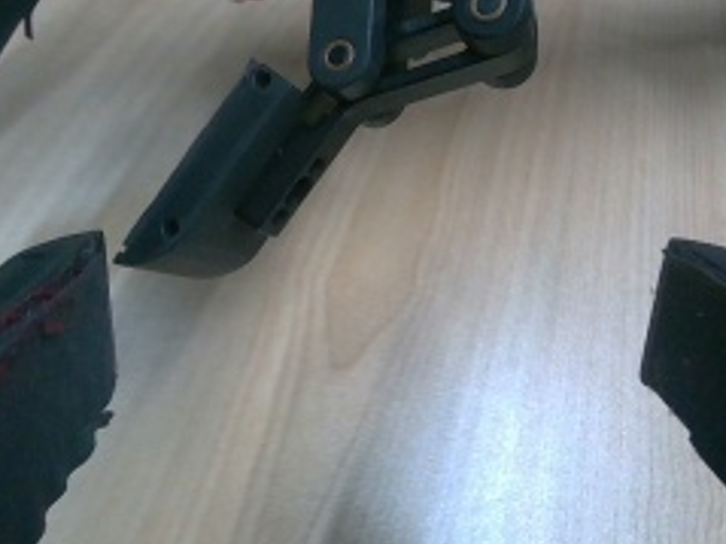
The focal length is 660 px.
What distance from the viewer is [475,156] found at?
219 mm

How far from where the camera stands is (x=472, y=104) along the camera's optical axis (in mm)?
233

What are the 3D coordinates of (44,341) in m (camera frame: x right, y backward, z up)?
(-0.037, -0.073, -0.008)

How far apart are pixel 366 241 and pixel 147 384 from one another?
0.238ft

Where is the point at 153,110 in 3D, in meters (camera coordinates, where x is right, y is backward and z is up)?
(-0.067, -0.204, 0.051)

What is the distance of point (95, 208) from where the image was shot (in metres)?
0.180

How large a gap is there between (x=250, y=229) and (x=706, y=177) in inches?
7.24

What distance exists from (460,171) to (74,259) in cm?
15.1

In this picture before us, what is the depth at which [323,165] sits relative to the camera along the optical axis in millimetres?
112

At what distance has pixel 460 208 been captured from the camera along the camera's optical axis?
20.5 cm

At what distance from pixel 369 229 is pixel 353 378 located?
4.8 centimetres

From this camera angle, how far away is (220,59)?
0.731 feet

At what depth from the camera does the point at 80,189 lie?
18.1cm

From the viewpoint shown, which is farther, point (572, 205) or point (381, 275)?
point (572, 205)

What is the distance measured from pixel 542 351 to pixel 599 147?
0.089 meters

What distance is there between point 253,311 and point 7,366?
0.347 ft

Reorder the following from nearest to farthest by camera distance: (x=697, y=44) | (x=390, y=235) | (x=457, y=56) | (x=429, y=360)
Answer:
(x=457, y=56) < (x=429, y=360) < (x=390, y=235) < (x=697, y=44)

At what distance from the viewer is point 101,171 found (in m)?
0.186

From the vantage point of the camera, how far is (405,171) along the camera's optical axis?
0.209m

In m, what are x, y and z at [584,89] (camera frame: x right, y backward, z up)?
(0.082, -0.249, 0.068)

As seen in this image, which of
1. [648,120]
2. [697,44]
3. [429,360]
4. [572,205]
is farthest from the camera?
[697,44]

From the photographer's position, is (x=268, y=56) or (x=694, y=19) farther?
(x=694, y=19)

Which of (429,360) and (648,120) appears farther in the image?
(648,120)
